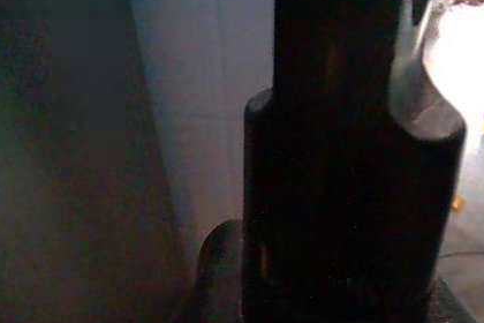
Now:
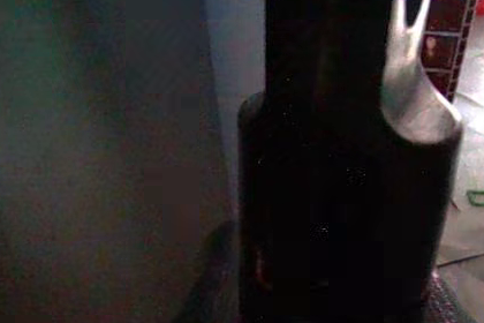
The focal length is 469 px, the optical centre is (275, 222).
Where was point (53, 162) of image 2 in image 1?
out of view
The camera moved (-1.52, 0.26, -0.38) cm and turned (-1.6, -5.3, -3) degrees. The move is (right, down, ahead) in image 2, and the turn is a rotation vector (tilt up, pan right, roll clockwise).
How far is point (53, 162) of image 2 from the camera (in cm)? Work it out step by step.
In image 1: out of view, so can't triangulate
Depth by eye ≈ 35.6 cm
